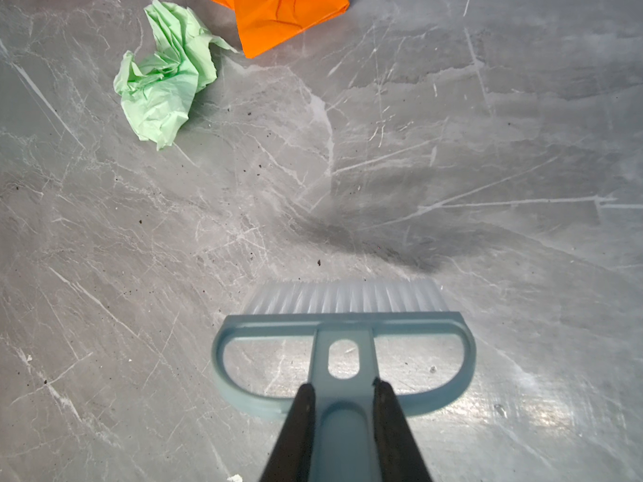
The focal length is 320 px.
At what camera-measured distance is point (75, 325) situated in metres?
0.316

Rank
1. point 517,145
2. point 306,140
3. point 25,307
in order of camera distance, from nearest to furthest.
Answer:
point 517,145 < point 306,140 < point 25,307

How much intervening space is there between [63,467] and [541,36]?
502 mm

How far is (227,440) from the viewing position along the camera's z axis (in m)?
0.256

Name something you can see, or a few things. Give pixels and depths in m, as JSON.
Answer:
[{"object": "brush", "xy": [344, 326], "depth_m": 0.122}]

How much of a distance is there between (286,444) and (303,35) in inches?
8.77

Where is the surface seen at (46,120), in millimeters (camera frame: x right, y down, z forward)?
(-261, -110, 317)

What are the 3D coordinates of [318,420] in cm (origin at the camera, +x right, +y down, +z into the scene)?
(0.0, 4.0, 8.0)

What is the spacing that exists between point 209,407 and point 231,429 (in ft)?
0.078

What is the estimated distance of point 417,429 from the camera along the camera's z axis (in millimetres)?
199

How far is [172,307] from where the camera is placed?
0.269 m

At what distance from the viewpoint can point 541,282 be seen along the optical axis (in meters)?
0.167

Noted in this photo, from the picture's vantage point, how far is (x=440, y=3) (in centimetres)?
17.5

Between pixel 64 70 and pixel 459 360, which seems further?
pixel 64 70

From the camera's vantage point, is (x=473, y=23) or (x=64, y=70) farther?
(x=64, y=70)

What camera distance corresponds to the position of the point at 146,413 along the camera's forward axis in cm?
28.7

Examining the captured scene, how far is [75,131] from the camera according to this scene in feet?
0.990
